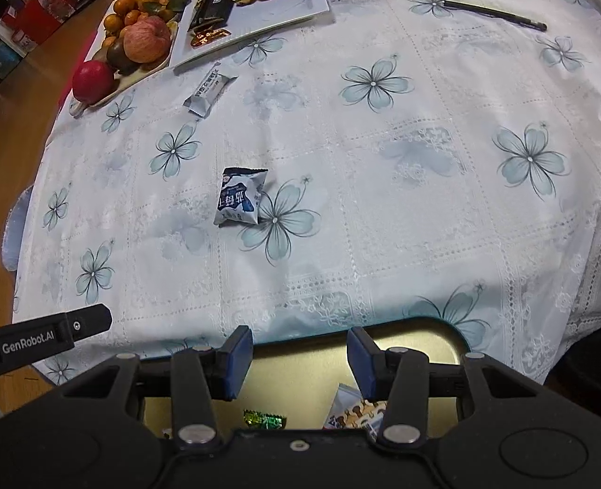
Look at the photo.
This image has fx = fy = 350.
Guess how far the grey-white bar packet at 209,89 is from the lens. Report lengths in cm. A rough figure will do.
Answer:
40 cm
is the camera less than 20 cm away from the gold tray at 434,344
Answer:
no
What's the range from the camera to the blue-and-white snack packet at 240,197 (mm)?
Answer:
320 mm
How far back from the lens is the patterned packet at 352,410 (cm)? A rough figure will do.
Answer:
22 cm
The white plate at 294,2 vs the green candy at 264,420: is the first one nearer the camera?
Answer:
no
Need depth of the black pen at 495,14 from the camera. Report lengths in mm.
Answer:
333 mm
